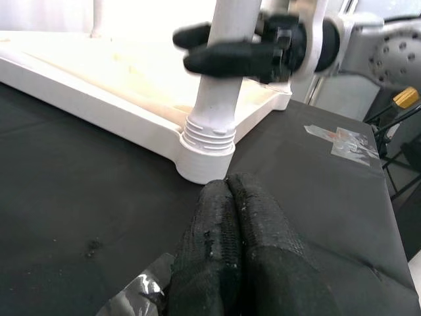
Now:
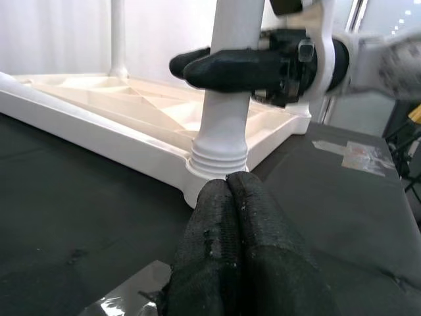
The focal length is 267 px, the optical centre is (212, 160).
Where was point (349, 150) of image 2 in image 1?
[337, 136]
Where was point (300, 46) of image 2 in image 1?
moved
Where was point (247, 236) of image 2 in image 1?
on the gripper
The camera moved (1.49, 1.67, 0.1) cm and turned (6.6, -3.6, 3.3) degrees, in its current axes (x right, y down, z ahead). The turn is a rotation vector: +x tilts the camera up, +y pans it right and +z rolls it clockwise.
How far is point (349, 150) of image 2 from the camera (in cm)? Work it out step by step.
Same point in image 1: (337, 136)
Lens distortion: small
Corrected for the turn = (337, 136) rotated by (-6.6, 3.6, -3.3) degrees = (357, 159)
Shift in y = 159 - 150 = 9 px, too small to triangulate
Estimated depth ~ 51.7 cm
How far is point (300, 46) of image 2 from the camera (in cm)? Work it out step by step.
Same point in image 1: it moved, so can't triangulate
Estimated depth ~ 19.8 cm
